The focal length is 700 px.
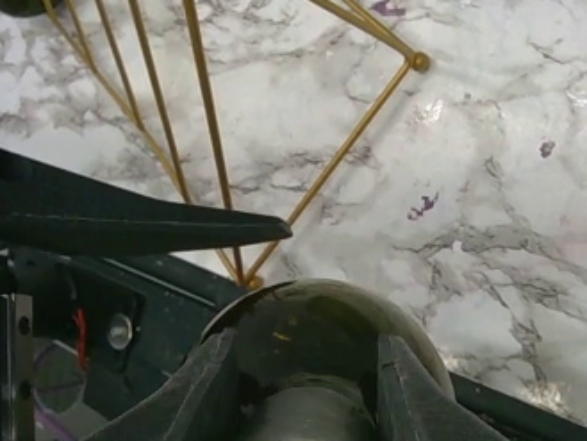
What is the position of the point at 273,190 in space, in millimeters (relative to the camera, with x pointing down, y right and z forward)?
(-21, -13, 507)

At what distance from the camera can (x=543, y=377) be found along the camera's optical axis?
0.374m

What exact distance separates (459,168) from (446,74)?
60 mm

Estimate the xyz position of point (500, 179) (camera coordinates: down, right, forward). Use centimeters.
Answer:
(-2.4, 12.0, 40.0)

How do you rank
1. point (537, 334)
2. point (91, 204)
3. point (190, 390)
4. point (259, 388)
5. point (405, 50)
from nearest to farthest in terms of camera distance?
point (190, 390) < point (259, 388) < point (91, 204) < point (537, 334) < point (405, 50)

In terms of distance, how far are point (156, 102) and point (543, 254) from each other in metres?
0.308

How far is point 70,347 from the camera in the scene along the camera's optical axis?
0.633m

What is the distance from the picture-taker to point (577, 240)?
0.370 m

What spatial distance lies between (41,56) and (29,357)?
0.550 m

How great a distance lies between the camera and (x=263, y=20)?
52.7cm

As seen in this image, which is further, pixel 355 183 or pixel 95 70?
pixel 95 70

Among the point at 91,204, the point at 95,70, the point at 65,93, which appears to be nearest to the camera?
the point at 91,204

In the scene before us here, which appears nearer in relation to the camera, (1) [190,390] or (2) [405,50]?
(1) [190,390]

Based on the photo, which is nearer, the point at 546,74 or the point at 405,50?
the point at 546,74

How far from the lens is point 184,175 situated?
1.852 ft

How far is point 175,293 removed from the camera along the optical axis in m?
0.565

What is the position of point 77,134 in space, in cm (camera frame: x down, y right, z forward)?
(-7.8, -19.7, 66.0)

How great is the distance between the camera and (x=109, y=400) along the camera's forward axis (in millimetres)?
599

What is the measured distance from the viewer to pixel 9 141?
731 mm

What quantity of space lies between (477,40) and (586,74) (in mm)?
71

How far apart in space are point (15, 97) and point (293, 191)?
382mm

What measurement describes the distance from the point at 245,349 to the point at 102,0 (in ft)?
1.786

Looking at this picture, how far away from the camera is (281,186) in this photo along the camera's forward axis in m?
0.503
